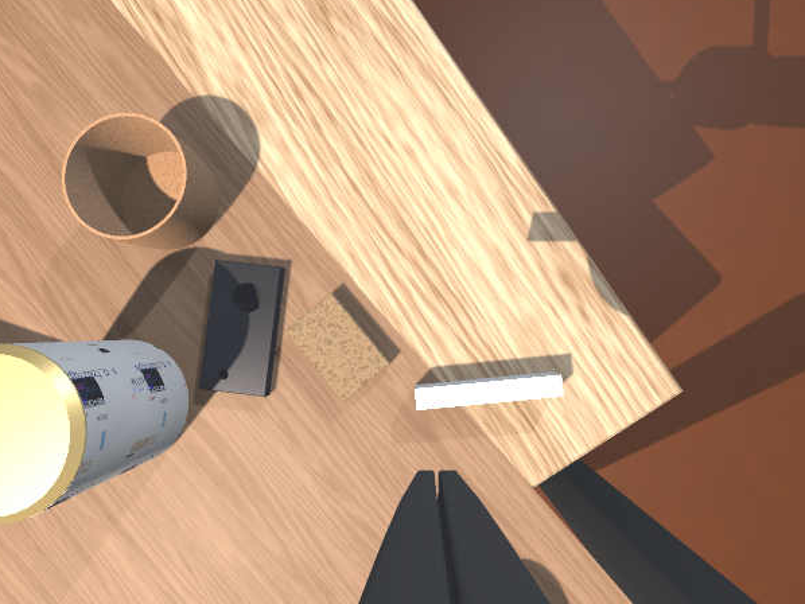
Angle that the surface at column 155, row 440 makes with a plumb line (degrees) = 0
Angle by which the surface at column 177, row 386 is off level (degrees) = 90
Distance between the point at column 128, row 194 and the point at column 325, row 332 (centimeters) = 15
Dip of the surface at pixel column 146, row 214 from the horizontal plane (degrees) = 0
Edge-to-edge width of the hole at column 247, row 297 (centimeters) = 2
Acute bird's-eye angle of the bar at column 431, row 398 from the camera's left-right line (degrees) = 6
